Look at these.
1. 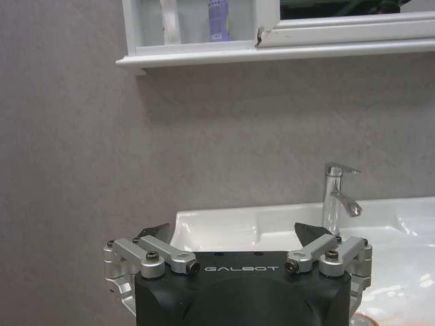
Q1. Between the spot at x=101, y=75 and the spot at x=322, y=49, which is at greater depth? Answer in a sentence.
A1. Of the spot at x=101, y=75 and the spot at x=322, y=49, the one sitting further away is the spot at x=101, y=75.

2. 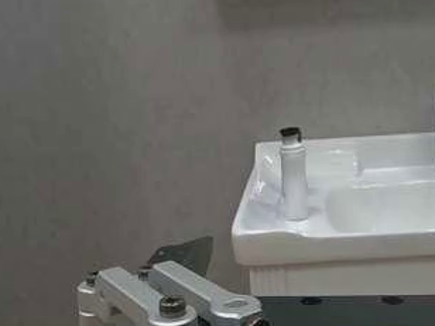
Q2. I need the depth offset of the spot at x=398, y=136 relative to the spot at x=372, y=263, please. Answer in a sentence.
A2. The depth of the spot at x=398, y=136 exceeds that of the spot at x=372, y=263 by 397 mm.

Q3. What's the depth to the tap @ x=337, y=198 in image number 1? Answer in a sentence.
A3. The scene depth at the tap @ x=337, y=198 in image number 1 is 614 mm.

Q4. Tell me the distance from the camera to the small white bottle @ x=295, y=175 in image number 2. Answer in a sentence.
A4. The distance from the camera to the small white bottle @ x=295, y=175 in image number 2 is 874 mm.

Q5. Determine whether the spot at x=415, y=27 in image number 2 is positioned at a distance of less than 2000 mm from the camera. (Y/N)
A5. Y

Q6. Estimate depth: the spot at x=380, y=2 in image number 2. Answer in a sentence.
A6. The range from the camera to the spot at x=380, y=2 in image number 2 is 1080 mm.

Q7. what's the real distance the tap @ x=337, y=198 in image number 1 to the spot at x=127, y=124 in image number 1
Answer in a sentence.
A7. A straight line from the tap @ x=337, y=198 in image number 1 to the spot at x=127, y=124 in image number 1 would be 545 mm long.

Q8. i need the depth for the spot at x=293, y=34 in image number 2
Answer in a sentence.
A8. The estimated depth of the spot at x=293, y=34 in image number 2 from the camera is 1121 mm.

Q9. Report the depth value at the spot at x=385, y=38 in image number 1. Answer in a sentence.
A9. The camera sees the spot at x=385, y=38 in image number 1 at a depth of 550 mm.

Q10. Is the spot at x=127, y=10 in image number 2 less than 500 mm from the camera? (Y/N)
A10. N

